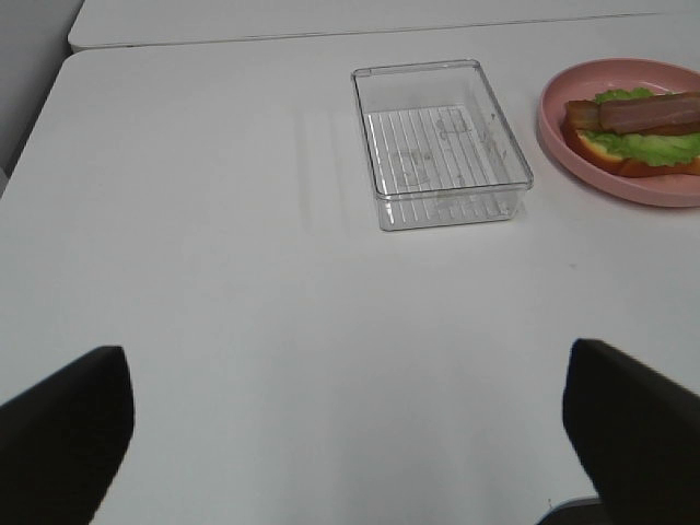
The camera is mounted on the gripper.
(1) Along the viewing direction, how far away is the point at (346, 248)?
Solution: 466 millimetres
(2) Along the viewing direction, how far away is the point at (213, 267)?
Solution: 453 millimetres
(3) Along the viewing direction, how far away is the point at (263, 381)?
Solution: 386 millimetres
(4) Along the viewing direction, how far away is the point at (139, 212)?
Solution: 495 millimetres
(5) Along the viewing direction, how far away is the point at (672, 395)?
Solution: 92 millimetres
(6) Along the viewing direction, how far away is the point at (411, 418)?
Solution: 366 millimetres
